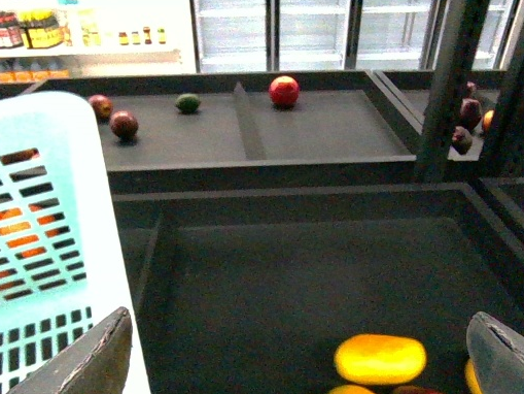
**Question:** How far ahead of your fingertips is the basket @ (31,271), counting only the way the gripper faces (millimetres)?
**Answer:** 211 mm

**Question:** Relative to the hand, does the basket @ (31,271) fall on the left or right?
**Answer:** Left

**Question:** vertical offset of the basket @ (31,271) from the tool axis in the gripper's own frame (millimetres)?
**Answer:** Down by 136 mm

